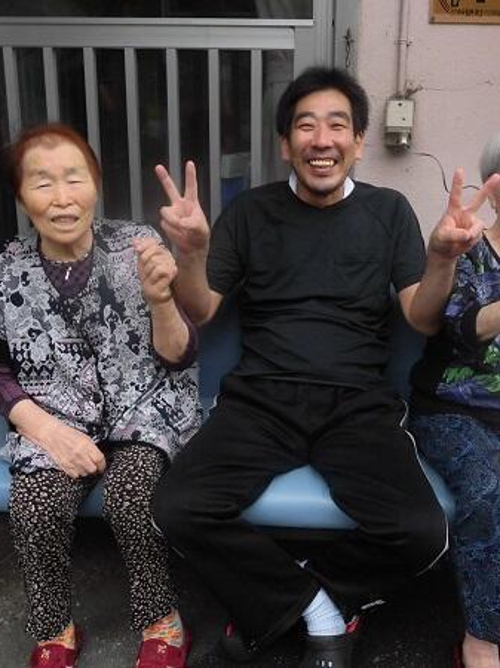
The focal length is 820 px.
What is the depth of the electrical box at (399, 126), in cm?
232.9
